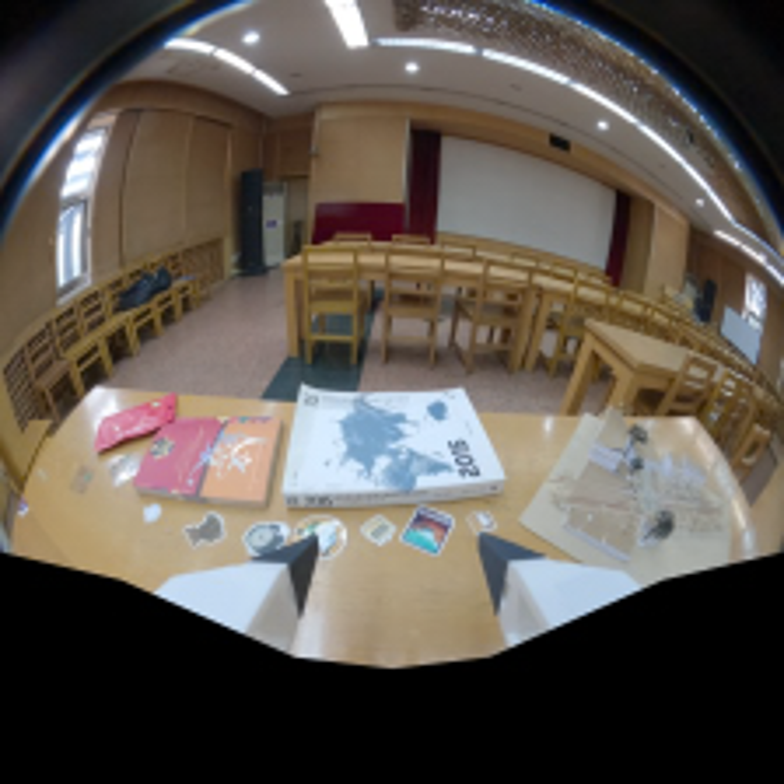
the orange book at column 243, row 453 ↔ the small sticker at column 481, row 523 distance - 0.34m
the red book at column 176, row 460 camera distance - 0.37m
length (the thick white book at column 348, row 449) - 0.29m
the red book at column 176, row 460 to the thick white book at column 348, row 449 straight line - 0.27m
